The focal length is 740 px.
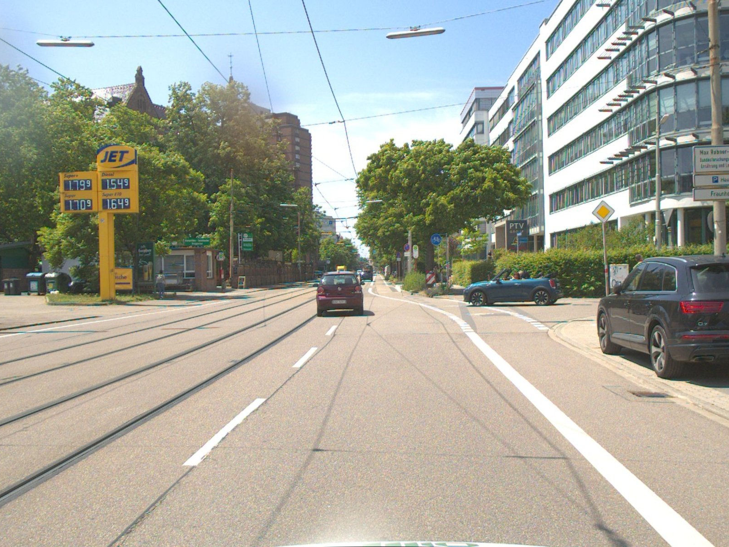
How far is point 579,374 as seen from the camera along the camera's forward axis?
11406 mm

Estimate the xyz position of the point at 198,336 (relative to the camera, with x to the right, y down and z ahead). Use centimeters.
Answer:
(-429, 154, 1916)

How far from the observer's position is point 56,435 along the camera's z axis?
286 inches

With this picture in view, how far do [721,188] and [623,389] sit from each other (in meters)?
13.2

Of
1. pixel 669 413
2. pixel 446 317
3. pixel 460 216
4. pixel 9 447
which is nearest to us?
pixel 9 447

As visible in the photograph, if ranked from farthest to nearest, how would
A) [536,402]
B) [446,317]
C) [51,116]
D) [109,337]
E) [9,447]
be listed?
[51,116]
[446,317]
[109,337]
[536,402]
[9,447]

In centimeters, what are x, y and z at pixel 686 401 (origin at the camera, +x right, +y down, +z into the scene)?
(412, 156, 934)

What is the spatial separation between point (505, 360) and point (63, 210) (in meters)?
42.8

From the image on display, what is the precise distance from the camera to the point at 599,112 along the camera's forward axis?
149 feet

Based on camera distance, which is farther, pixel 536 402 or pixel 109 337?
pixel 109 337

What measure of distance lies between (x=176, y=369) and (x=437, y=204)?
29.0 meters

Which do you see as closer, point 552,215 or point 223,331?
point 223,331

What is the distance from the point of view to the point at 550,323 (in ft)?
65.6

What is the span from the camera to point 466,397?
369 inches

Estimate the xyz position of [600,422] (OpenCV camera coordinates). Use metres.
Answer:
(2.50, 1.51, 7.76)

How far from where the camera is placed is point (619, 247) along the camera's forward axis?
35.0 m

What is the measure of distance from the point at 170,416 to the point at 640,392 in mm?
6071

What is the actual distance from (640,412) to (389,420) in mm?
2925

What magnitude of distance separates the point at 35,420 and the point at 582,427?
5.91 m

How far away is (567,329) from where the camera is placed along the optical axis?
60.8ft

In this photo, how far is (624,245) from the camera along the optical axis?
34904 mm

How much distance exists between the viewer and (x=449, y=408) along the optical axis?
28.0 feet

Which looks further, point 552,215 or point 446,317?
point 552,215
